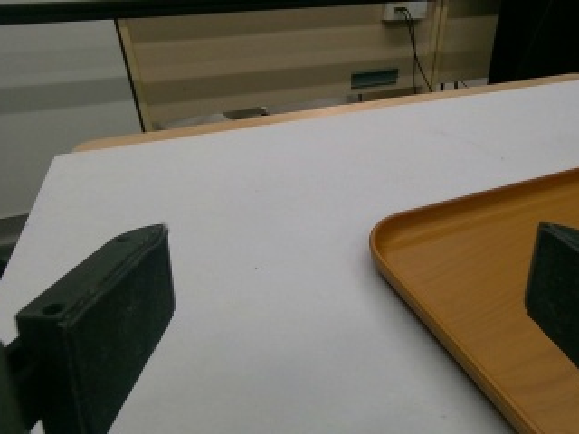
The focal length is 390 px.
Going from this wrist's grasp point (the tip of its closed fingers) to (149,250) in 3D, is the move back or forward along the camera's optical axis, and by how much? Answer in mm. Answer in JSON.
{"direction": "back", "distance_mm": 32}

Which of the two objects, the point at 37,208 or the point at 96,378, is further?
the point at 37,208

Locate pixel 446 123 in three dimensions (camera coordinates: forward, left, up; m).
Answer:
(0.402, -0.164, 0.097)

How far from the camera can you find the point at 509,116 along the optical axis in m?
0.416

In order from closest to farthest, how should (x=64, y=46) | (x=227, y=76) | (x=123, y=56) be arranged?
(x=64, y=46) < (x=123, y=56) < (x=227, y=76)

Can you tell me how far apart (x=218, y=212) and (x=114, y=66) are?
1.139 meters

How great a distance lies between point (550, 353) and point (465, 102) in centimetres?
37.8

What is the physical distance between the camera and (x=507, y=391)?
0.145m

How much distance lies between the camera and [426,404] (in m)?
0.145

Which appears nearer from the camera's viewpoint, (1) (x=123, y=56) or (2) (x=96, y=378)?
(2) (x=96, y=378)

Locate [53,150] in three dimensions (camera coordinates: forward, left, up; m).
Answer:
(1.252, 0.736, 0.207)

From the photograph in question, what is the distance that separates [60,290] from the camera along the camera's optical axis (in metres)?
0.066

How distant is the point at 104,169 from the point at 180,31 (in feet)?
3.478

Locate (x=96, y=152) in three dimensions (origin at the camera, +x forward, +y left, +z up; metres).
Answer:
(0.370, 0.178, 0.060)

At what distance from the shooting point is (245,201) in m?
0.285

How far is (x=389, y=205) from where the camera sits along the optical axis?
27.0 centimetres

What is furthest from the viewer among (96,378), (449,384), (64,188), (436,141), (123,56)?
(123,56)

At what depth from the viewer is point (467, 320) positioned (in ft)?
0.575

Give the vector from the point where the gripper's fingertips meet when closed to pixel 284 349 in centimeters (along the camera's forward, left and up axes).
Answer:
(5.8, 1.6, -5.1)

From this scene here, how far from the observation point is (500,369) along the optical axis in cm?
15.3

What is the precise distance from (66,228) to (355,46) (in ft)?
4.552

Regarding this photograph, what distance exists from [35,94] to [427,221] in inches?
50.92

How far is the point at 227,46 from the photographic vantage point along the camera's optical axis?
130.1cm

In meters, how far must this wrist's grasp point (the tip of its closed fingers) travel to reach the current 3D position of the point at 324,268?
0.105

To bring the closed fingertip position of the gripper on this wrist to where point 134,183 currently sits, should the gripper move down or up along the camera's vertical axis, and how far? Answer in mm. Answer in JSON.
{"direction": "up", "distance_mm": 34}

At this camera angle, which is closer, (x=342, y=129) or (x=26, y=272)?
(x=26, y=272)

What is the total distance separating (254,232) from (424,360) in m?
0.128
